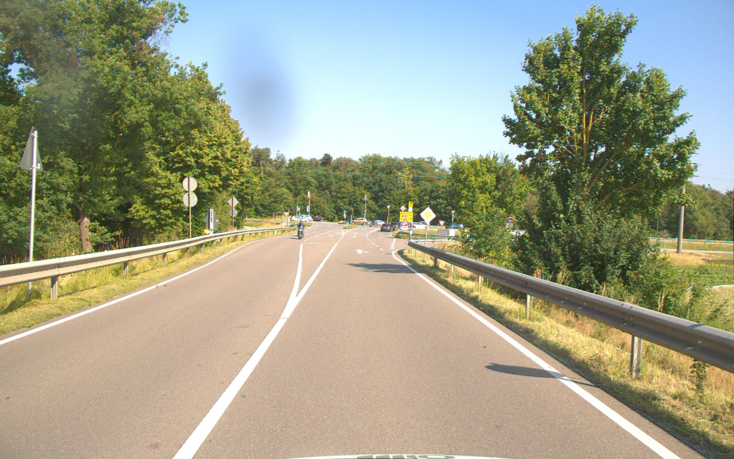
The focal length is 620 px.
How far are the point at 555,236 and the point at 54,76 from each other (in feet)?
48.7

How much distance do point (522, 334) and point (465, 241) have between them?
99.3 feet

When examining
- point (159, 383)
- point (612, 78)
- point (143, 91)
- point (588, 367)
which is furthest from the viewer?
point (143, 91)

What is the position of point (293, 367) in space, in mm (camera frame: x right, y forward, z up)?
(-863, 6699, -1465)

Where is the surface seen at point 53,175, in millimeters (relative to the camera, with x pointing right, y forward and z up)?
(-9312, 18003, 1405)

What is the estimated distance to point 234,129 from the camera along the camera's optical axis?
1629 inches

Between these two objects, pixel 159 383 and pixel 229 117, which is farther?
pixel 229 117

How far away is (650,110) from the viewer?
52.2 ft

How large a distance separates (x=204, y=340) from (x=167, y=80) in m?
14.9

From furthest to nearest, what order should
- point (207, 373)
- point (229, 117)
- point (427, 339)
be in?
point (229, 117) > point (427, 339) > point (207, 373)

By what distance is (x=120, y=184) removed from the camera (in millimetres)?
23783

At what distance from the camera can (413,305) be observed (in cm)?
1199

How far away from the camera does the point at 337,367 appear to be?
21.8ft

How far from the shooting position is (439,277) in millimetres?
18232

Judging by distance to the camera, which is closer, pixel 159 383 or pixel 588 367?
pixel 159 383

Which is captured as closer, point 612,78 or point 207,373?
point 207,373

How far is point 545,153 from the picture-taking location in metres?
17.4

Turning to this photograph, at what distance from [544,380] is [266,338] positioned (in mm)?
3721

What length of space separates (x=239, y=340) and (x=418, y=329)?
2715mm

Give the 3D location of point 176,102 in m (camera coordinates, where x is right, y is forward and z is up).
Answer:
(-6.24, 19.59, 3.72)

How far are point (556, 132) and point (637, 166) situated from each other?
2.26 meters

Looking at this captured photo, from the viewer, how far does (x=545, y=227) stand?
55.9 ft

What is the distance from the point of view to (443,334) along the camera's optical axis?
29.3ft
